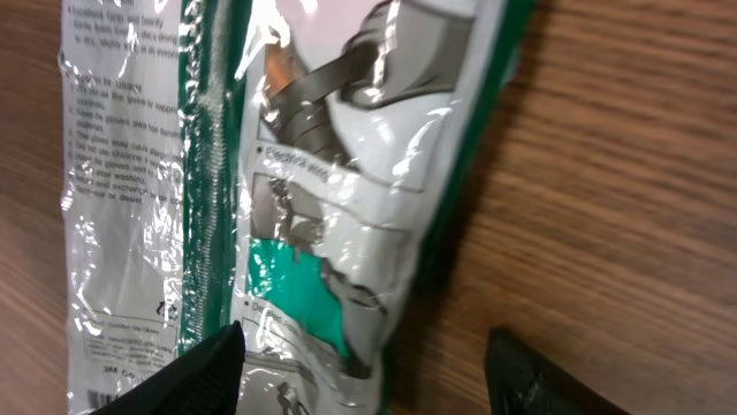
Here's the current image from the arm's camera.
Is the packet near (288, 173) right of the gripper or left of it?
Left.
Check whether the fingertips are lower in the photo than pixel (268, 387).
No.
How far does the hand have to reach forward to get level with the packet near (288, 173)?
13 millimetres.
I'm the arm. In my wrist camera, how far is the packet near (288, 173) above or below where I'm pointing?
Up 41 millimetres.
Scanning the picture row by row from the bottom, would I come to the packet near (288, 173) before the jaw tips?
No.
